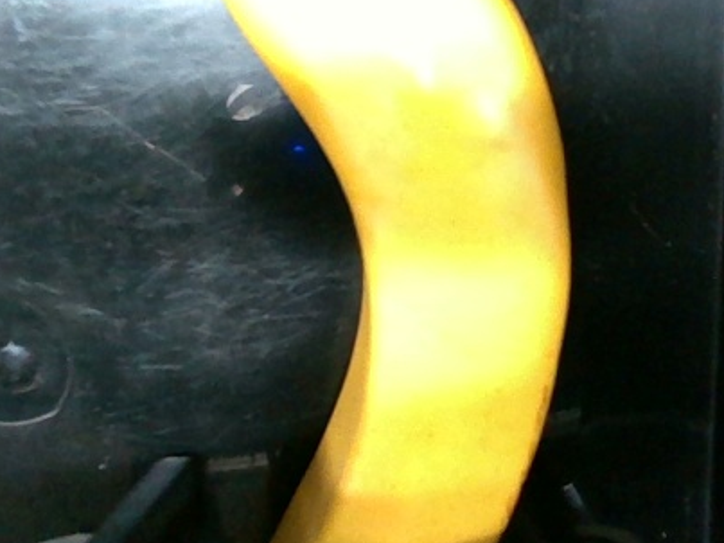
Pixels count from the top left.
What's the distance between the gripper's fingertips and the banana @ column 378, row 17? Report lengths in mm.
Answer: About 111 mm.
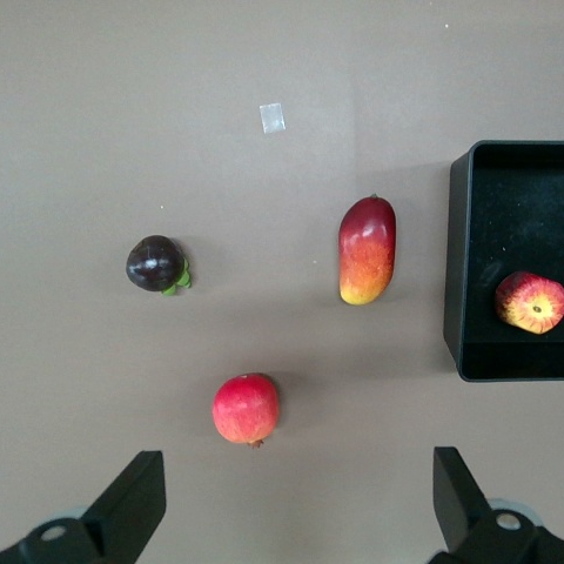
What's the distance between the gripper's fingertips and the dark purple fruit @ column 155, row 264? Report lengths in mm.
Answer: About 380 mm.
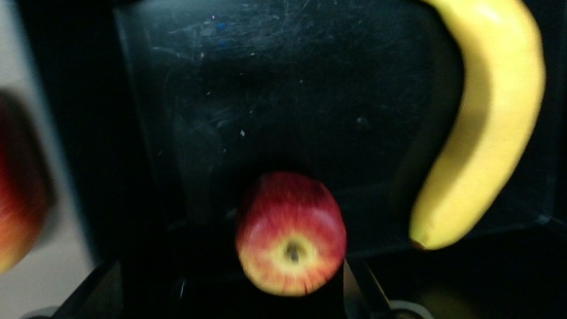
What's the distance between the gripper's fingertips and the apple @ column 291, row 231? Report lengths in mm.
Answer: About 56 mm.
